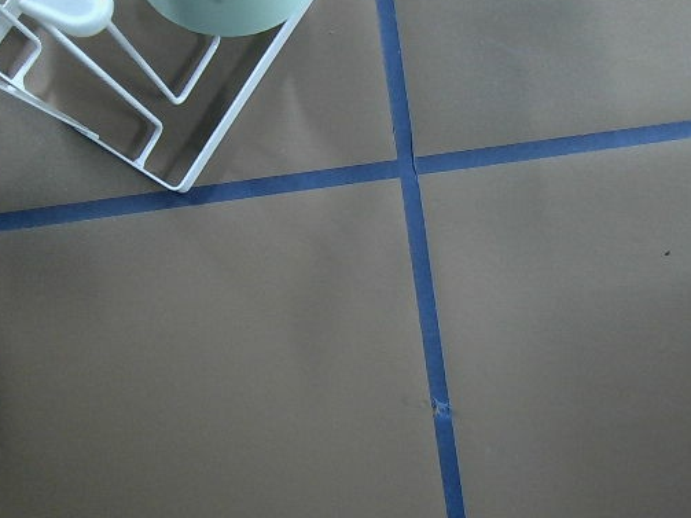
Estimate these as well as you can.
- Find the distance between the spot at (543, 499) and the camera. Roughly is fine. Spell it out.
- Thirty-five centimetres
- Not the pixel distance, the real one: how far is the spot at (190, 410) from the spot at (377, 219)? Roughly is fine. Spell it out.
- Fifteen centimetres
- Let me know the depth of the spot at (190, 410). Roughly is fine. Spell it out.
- Thirty-five centimetres
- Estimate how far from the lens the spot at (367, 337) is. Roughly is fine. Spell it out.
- Thirty-five centimetres
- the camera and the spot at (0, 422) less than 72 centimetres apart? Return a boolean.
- True
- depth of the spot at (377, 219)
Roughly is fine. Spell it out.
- Thirty-five centimetres
